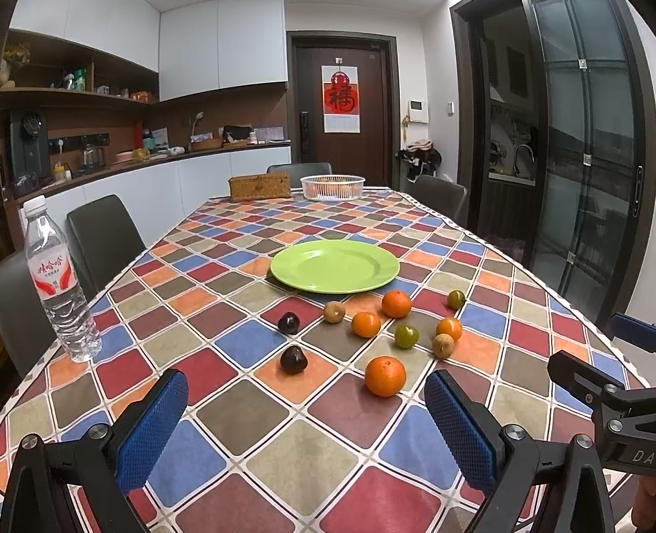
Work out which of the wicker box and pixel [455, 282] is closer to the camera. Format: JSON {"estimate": "pixel [455, 282]"}
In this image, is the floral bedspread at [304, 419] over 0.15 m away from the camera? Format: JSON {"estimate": null}
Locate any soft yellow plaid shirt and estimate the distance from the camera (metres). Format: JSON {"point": null, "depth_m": null}
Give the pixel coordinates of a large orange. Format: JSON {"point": [385, 375]}
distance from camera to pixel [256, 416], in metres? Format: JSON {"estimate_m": 0.228}
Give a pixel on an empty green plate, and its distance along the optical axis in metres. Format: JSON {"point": [335, 265], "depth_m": 0.513}
